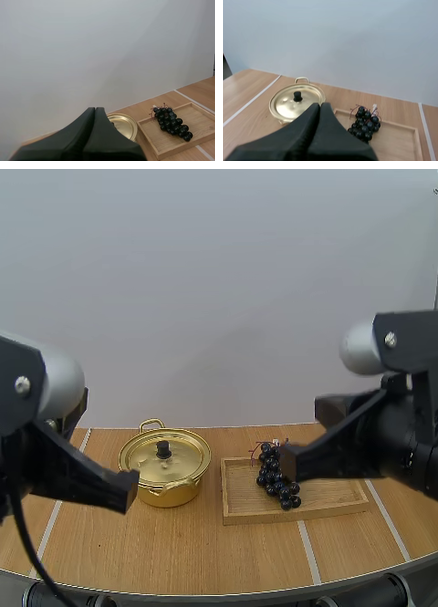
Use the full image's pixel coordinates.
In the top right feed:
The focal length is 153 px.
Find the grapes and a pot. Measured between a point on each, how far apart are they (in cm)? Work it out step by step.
Grapes: pixel (365, 125), depth ≈ 41.3 cm
Pot: pixel (290, 104), depth ≈ 45.3 cm
Gap across the image ≈ 22.3 cm
Depth gap = 45.3 − 41.3 = 4.0 cm
Total distance = √(gap across the image² + depth gap²) = √(22.3² + 4.0²) = 22.7 cm
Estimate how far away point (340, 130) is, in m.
0.074
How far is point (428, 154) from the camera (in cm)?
40.4
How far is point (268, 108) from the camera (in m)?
0.539
